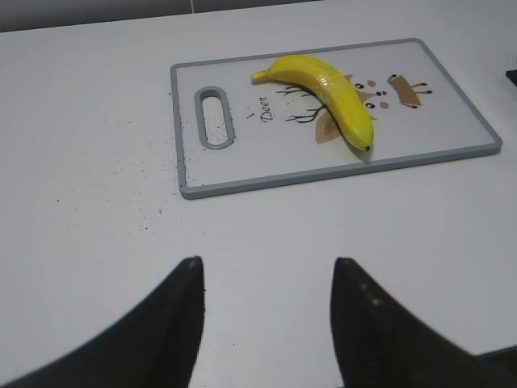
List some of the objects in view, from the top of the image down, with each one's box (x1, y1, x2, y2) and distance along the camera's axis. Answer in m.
1. gray cutting board: [170, 39, 502, 199]; 0.458 m
2. yellow banana: [252, 55, 374, 151]; 0.466 m

